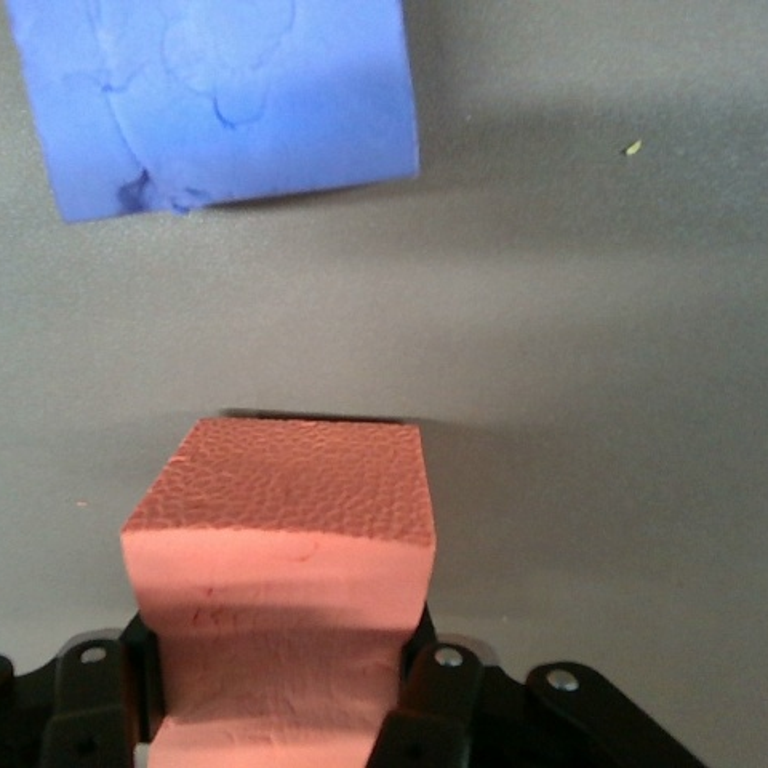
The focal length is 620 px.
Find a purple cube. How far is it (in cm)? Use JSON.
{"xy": [213, 101], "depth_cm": 9.6}
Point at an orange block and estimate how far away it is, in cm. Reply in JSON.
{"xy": [279, 592], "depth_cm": 12.1}
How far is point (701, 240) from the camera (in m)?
0.148
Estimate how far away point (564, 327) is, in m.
0.159
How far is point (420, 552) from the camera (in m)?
0.116
